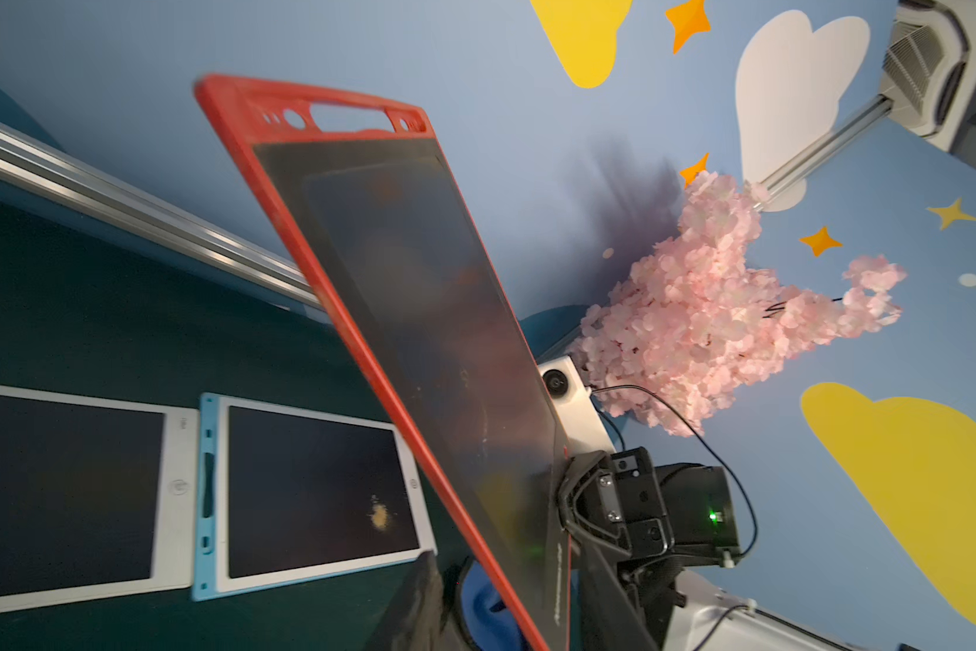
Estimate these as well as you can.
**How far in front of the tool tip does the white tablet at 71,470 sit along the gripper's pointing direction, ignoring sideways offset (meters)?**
Still 0.151m.

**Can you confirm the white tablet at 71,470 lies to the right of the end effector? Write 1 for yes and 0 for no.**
0

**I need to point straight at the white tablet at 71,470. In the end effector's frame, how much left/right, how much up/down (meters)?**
It's 0.323m left and 0.134m down.

